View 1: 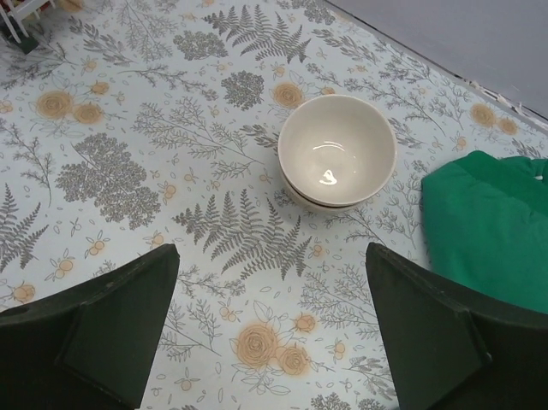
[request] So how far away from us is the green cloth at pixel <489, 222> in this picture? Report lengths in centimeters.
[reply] About 35.4 cm.
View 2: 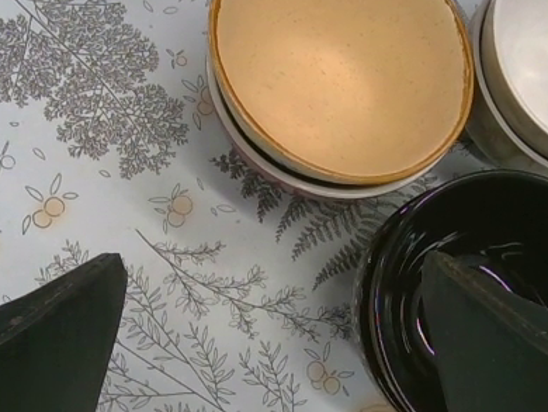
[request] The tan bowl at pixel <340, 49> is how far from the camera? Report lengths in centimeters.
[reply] About 23.1 cm.
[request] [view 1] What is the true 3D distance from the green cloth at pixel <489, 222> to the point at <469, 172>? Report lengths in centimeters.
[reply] About 7.6 cm.
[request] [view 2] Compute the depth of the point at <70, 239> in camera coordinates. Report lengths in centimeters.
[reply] About 26.3 cm.
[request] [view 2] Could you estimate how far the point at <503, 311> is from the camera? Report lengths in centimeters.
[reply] About 9.9 cm.
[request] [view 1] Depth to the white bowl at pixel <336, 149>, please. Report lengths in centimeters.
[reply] About 37.8 cm.
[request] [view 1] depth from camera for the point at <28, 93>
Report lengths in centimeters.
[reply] About 39.8 cm.
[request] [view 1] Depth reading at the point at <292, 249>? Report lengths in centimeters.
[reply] About 38.1 cm.
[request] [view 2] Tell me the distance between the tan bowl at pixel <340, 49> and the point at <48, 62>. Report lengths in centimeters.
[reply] About 15.0 cm.
